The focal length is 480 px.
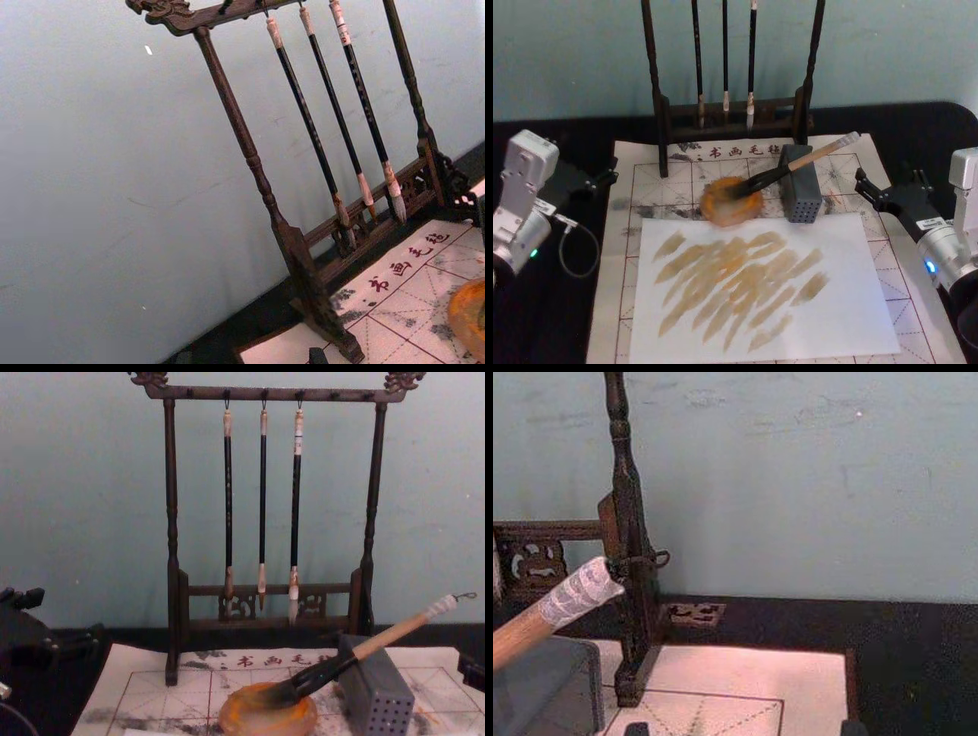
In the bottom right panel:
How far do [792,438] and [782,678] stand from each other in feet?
0.605

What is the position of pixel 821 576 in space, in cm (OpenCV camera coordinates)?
(7.5, 2.0, 42.3)

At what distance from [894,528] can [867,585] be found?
5.5 centimetres

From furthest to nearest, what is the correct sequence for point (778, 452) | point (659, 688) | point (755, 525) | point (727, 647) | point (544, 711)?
1. point (755, 525)
2. point (778, 452)
3. point (727, 647)
4. point (659, 688)
5. point (544, 711)

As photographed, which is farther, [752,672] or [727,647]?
[727,647]

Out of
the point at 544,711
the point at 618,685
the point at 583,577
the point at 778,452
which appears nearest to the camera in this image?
the point at 583,577

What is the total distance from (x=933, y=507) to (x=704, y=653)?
21.2 cm

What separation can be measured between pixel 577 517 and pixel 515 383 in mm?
122

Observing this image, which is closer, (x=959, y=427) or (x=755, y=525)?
(x=959, y=427)

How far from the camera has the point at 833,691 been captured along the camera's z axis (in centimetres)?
30.4

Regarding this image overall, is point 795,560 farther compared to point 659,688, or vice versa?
point 795,560

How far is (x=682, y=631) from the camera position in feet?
1.252

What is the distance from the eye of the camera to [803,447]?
0.384 metres

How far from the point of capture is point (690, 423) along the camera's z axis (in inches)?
15.37

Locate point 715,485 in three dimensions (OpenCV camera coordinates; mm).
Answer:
(-17, -57, 407)

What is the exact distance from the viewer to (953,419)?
357 millimetres

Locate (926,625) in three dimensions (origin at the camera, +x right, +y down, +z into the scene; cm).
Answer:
(14.8, 5.6, 37.4)

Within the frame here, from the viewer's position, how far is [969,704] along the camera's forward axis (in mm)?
288

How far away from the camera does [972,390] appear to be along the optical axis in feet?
1.143

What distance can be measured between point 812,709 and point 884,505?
18.2 cm

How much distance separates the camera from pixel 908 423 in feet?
1.195

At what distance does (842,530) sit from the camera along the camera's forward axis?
0.404 m

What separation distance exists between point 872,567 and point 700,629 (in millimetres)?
156
